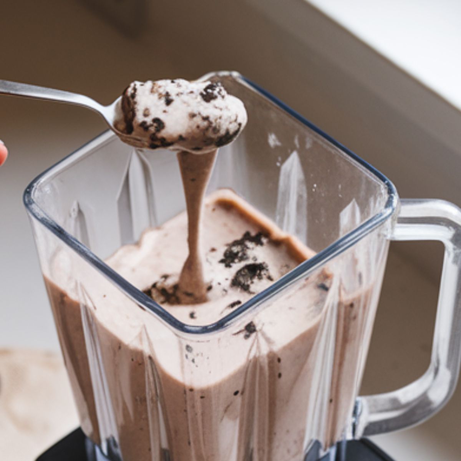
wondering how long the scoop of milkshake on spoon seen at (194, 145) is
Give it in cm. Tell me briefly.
10.3 centimetres, roughly.
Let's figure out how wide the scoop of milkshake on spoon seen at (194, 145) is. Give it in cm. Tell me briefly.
Close to 5.5 centimetres.
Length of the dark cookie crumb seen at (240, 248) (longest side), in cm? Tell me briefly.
Looks like 2.6 centimetres.
